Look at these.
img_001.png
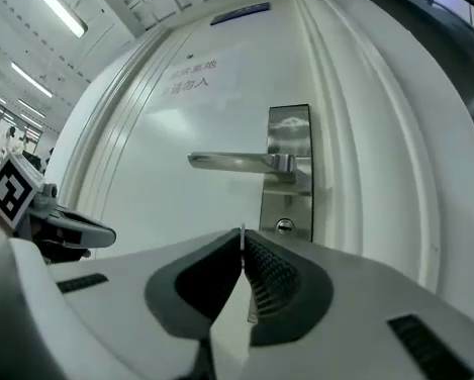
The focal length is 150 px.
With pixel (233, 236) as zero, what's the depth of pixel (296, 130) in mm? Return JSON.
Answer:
{"estimate_mm": 121}
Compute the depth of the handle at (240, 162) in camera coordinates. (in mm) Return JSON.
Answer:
{"estimate_mm": 174}
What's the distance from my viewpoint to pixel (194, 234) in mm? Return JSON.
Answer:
{"estimate_mm": 254}
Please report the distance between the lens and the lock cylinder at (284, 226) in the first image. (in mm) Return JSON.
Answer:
{"estimate_mm": 198}
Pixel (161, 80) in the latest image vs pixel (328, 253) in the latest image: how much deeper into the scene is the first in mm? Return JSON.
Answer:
{"estimate_mm": 372}
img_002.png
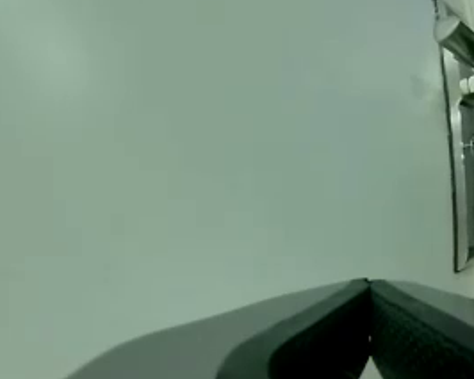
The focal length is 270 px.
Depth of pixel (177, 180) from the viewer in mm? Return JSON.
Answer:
{"estimate_mm": 159}
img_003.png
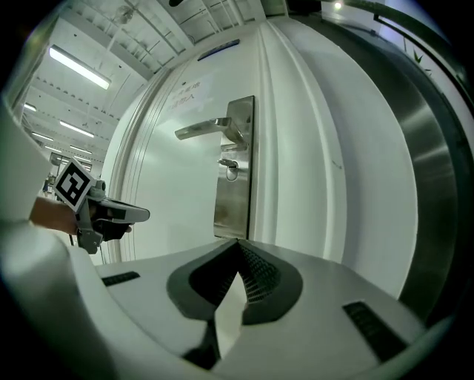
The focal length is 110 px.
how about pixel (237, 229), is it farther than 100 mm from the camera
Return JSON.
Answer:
{"estimate": true}
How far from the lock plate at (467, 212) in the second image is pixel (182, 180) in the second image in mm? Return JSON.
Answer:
{"estimate_mm": 259}
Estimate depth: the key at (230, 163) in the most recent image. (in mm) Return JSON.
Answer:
{"estimate_mm": 220}
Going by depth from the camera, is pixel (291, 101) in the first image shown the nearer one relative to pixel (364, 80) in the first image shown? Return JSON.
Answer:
{"estimate": false}
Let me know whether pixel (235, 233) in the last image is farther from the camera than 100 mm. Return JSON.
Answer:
{"estimate": true}
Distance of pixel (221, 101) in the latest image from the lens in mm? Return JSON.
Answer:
{"estimate_mm": 291}
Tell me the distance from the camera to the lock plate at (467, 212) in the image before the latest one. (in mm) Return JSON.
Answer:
{"estimate_mm": 203}
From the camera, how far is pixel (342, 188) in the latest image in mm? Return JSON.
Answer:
{"estimate_mm": 108}
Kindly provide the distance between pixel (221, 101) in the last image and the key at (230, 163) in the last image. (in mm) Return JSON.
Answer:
{"estimate_mm": 228}
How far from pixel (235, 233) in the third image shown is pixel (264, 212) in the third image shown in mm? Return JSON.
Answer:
{"estimate_mm": 76}
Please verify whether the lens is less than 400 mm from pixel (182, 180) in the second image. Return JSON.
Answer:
{"estimate": true}
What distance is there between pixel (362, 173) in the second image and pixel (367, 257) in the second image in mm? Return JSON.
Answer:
{"estimate_mm": 64}
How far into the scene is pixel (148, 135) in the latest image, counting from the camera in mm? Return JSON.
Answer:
{"estimate_mm": 454}
